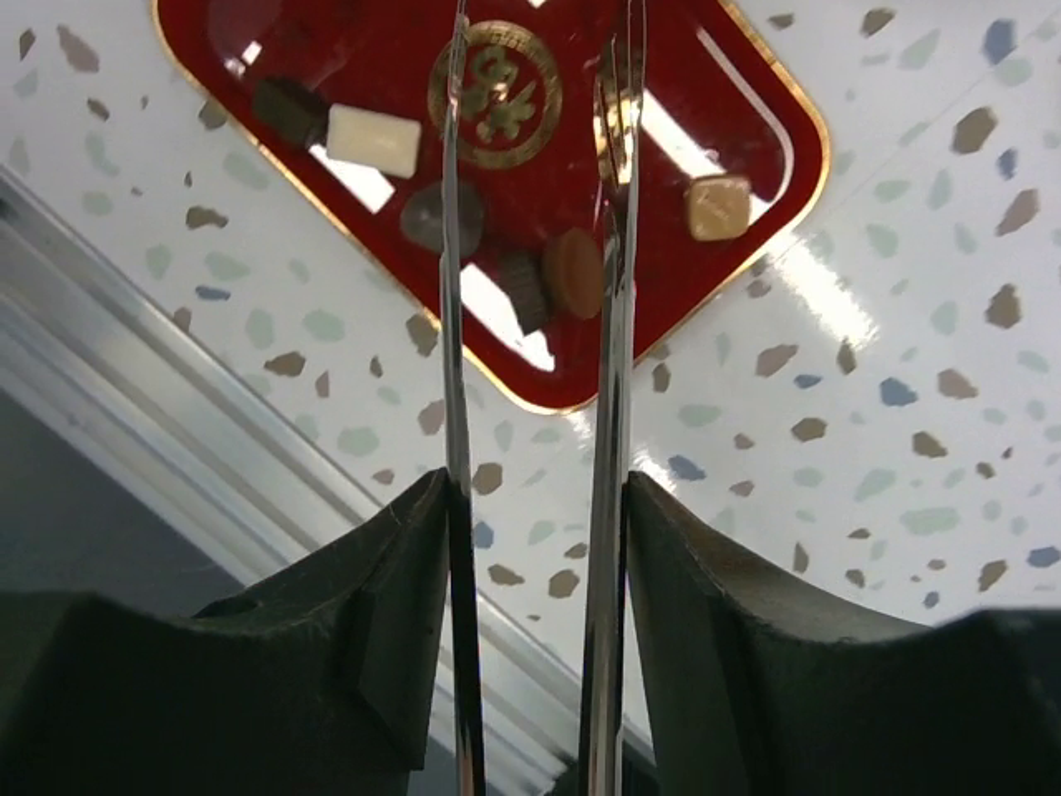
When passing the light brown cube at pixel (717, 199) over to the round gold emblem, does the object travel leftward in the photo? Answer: Yes
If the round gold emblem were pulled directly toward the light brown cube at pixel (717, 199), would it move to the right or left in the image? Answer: Right
